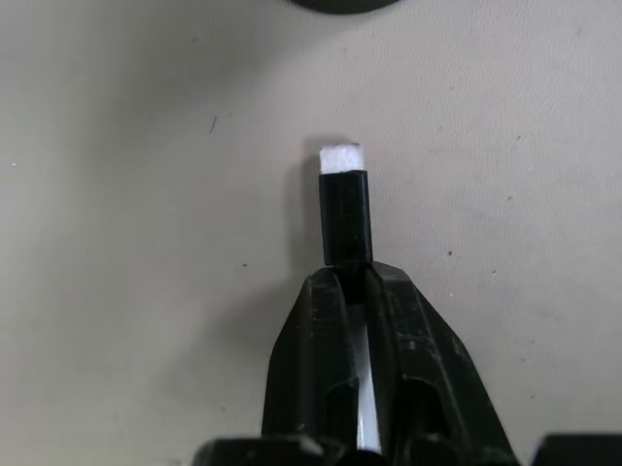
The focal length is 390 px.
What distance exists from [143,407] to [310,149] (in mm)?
92

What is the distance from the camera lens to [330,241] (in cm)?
9.4

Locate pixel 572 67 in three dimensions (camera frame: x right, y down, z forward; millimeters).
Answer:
(67, -43, 97)

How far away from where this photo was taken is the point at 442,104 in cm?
10.1

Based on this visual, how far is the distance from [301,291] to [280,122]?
50mm

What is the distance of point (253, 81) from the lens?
106 millimetres

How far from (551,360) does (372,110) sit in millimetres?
82

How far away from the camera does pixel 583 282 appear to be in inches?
3.88

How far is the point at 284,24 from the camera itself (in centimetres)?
10.4

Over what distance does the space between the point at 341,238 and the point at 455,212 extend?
33 mm

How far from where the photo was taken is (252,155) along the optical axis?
0.107 meters

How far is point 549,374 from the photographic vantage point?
0.101m

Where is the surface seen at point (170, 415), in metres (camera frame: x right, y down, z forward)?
(-0.042, 0.054, 0.113)

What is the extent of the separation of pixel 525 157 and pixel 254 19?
0.082 m

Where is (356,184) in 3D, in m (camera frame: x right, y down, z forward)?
(0.011, -0.013, 0.096)

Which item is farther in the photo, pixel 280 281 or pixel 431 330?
pixel 280 281

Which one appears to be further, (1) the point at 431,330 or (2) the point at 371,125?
(2) the point at 371,125

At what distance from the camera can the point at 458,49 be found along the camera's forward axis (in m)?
0.100

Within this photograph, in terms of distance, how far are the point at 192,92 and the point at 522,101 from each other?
89 mm

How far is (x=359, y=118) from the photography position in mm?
104
